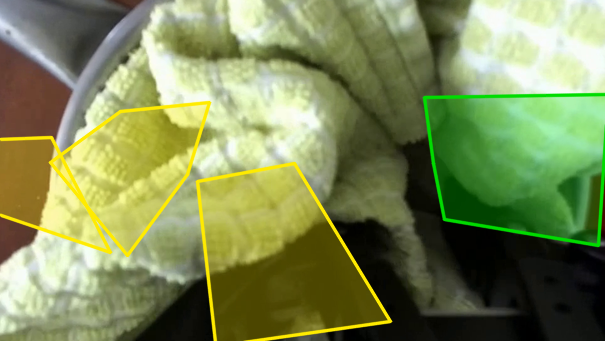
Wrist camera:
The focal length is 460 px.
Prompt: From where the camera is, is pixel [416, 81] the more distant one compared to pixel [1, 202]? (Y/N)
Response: N

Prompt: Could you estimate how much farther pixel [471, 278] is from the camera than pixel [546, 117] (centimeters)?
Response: 2.4 centimetres

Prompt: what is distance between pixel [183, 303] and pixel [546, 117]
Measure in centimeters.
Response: 8.9 centimetres

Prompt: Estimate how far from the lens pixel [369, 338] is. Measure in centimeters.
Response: 8.0 centimetres

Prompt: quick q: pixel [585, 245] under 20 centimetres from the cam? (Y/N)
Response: Y

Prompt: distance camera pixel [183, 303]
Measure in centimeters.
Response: 9.8 centimetres

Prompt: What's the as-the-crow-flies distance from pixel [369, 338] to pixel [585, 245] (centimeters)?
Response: 7.2 centimetres

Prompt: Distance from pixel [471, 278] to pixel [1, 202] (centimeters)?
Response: 21.2 centimetres

